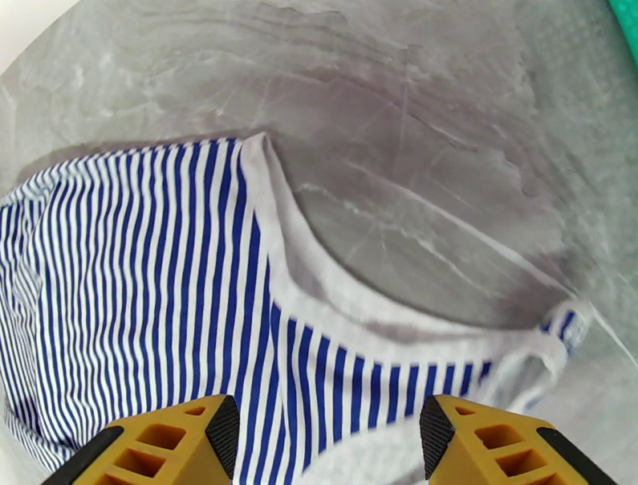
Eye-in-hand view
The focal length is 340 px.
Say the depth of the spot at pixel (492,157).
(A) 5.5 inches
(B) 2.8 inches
A
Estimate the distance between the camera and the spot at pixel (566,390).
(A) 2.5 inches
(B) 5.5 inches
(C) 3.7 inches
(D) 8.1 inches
B
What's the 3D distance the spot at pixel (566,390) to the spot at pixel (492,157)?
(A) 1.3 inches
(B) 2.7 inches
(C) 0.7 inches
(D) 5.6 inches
D
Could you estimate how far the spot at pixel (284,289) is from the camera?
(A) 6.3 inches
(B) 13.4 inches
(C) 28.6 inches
A
